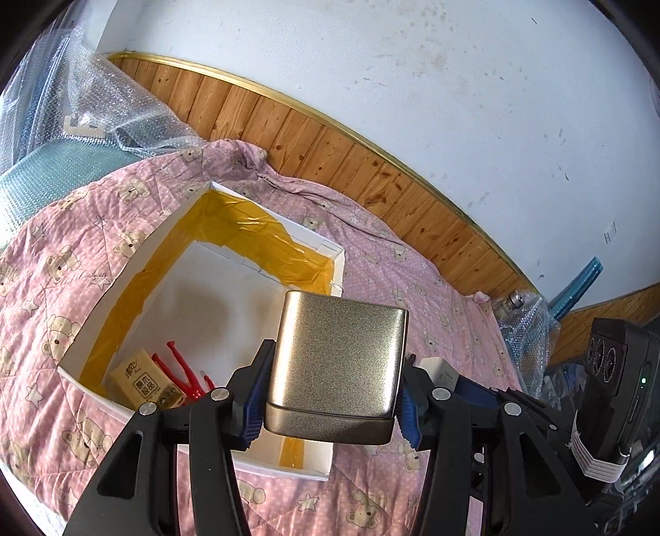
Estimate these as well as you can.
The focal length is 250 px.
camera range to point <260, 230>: 0.36 meters
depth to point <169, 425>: 0.06 meters
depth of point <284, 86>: 0.48 meters
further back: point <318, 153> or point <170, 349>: Point <318, 153>
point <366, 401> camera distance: 0.08 meters
